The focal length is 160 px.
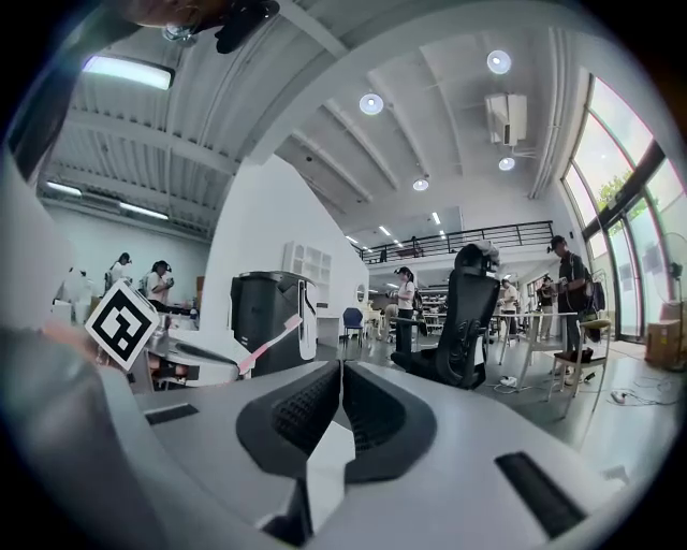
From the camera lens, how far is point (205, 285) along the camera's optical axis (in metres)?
1.171

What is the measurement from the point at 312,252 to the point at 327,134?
4215 millimetres

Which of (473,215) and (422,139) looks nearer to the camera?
(422,139)

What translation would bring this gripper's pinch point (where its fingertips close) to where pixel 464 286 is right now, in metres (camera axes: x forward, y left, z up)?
(0.603, -0.614, 0.013)

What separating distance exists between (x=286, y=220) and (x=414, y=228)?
20.285ft

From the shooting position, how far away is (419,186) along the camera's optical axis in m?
4.754

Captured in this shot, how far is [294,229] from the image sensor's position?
2.922 m

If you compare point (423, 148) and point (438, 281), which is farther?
point (438, 281)

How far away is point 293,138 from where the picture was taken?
390.3cm

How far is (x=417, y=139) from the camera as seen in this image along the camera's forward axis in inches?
158.65

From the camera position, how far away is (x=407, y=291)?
8.404 feet

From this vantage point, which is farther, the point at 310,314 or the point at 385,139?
the point at 385,139

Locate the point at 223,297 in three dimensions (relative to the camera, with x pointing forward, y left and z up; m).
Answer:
(1.290, 1.111, -0.171)

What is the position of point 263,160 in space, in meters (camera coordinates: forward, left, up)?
(1.507, 0.927, 1.356)

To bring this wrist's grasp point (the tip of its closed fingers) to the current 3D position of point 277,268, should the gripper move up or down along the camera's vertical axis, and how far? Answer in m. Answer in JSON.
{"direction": "up", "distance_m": 0.228}

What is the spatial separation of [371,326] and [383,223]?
4.574m

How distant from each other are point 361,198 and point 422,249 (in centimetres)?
356.0

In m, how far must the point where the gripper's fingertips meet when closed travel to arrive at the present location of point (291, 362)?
1.461

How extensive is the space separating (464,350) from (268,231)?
286.9 cm

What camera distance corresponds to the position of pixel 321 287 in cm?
317.6

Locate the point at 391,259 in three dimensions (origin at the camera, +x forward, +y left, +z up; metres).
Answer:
(7.175, -2.142, 0.864)

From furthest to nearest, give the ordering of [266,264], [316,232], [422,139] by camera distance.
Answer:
[422,139] > [316,232] > [266,264]

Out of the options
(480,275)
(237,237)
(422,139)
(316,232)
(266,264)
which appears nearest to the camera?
(480,275)

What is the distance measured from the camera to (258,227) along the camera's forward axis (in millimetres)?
2332

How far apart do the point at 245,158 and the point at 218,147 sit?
0.577 meters

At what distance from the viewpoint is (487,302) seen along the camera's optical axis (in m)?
0.807

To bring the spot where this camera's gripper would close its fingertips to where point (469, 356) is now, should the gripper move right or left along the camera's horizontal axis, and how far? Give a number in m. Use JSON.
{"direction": "right", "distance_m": 0.693}
